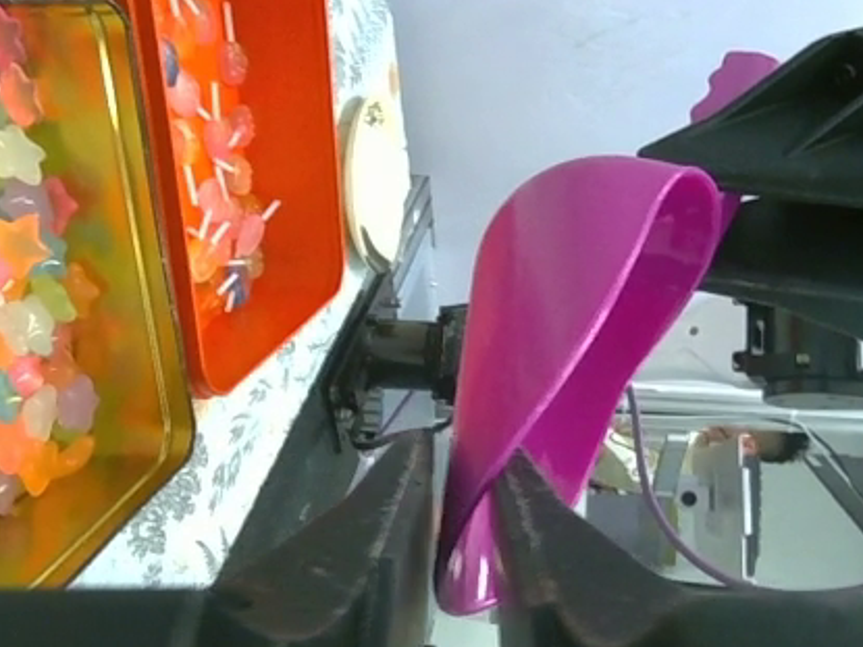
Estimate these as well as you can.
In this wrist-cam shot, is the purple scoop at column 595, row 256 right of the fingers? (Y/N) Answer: Y
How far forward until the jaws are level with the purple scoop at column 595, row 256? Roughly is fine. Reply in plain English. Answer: Ignoring sideways offset, the purple scoop at column 595, row 256 is ahead of the fingertips along the gripper's axis by 1in.
